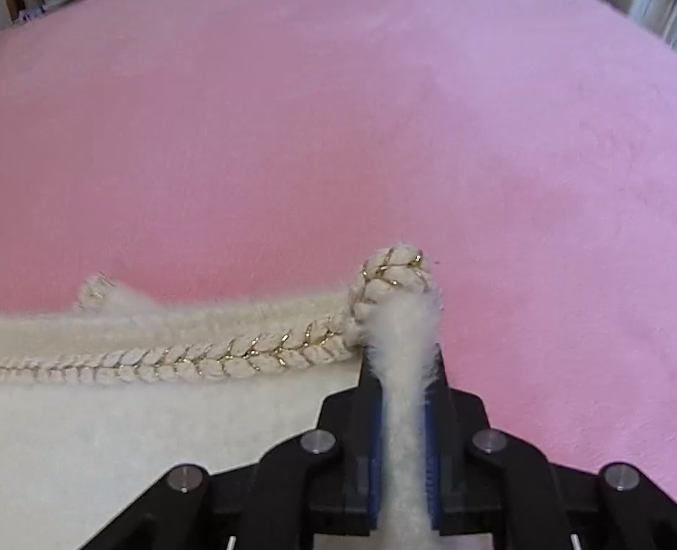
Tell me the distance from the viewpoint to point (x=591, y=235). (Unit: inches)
It's about 7.9 in away.
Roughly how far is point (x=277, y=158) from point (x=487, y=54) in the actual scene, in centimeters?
They're about 22.9 cm apart.
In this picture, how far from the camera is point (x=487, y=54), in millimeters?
Roughly 347 mm from the viewpoint.
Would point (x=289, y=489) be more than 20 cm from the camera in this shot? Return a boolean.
False
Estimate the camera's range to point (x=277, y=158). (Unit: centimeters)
I'd estimate 27.6 cm.
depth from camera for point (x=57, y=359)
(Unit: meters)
About 0.173 m.
